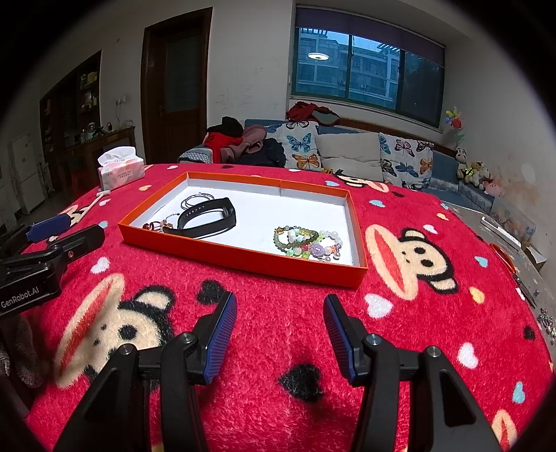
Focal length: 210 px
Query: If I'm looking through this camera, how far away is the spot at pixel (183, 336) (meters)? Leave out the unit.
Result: 0.071
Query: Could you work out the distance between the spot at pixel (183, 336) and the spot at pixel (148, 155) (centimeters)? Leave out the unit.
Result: 273.8
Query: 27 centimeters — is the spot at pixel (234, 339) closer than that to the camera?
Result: yes
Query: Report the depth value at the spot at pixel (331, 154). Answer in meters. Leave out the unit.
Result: 1.659
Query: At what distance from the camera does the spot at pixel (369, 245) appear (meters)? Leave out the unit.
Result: 0.273
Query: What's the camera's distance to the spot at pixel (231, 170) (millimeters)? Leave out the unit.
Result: 480
